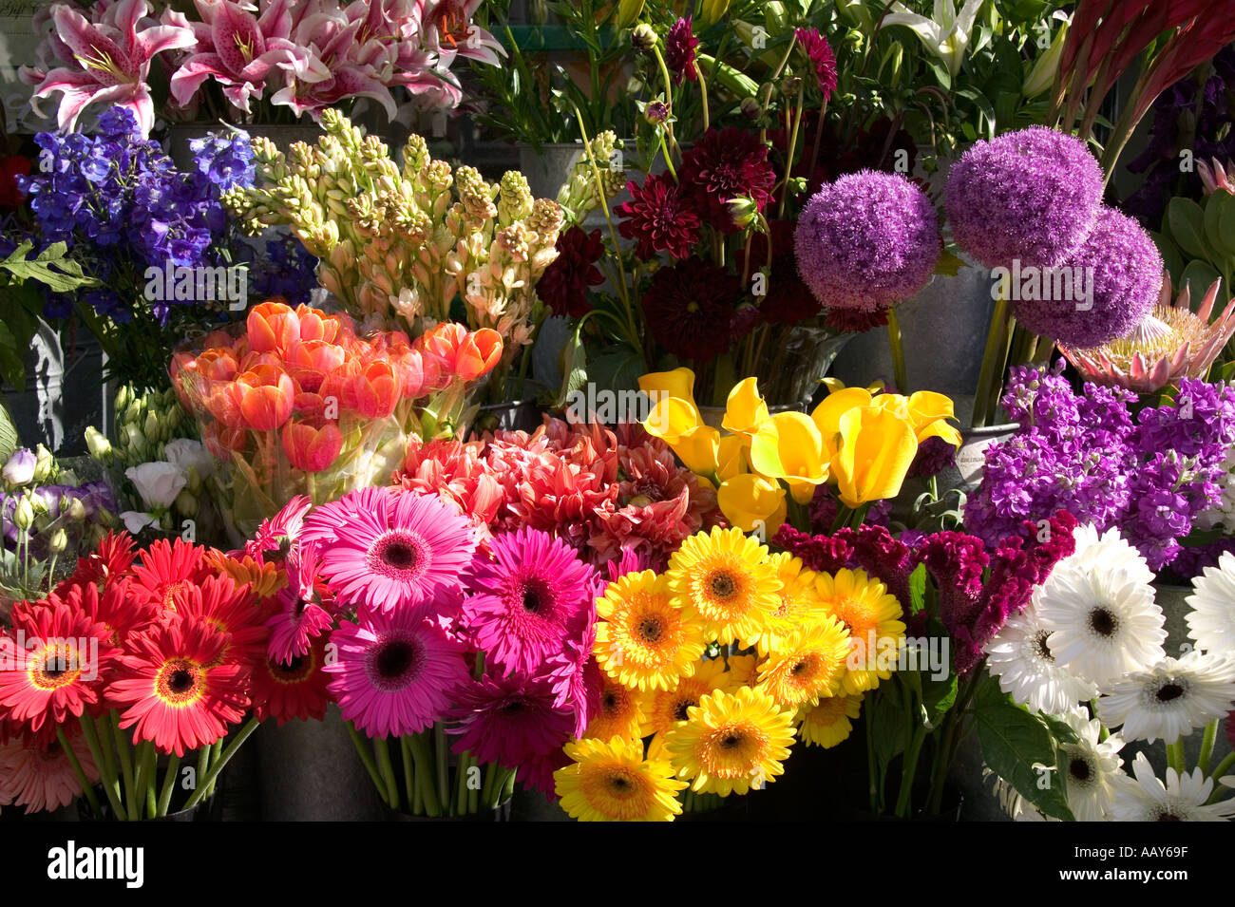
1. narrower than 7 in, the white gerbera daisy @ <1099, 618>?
yes
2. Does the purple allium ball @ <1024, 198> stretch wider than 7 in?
no
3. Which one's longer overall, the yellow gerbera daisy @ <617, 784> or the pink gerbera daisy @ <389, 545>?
the pink gerbera daisy
